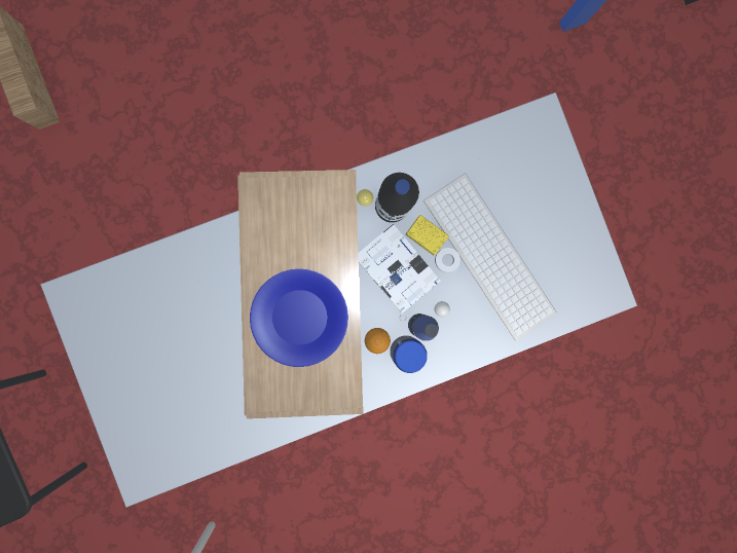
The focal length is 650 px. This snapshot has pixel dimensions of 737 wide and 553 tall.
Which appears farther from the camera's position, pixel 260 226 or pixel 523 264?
pixel 523 264

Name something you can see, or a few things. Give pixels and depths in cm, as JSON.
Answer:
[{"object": "jar", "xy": [408, 354], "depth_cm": 153.2}, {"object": "sponge", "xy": [427, 234], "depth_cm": 163.6}, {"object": "keyboard", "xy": [490, 256], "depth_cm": 166.8}]

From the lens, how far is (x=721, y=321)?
100.47 inches

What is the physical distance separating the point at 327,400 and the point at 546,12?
2.040 metres

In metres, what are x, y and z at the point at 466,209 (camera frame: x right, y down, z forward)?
(0.251, -0.173, 1.665)

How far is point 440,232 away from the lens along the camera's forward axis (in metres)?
1.638

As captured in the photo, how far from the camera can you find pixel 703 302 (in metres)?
2.551

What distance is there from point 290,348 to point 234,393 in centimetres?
57.7

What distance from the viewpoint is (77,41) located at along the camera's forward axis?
2483 mm

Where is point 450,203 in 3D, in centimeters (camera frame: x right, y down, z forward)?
(21.1, -18.9, 166.4)

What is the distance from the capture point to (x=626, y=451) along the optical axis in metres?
2.527

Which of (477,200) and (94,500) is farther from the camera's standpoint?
(94,500)

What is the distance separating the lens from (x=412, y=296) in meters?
1.657

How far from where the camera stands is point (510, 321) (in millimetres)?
1663

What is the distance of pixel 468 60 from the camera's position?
2.537 meters

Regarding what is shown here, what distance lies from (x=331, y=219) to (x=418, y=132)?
4.822 feet

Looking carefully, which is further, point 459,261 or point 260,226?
point 459,261

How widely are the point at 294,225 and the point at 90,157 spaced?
165.4 cm
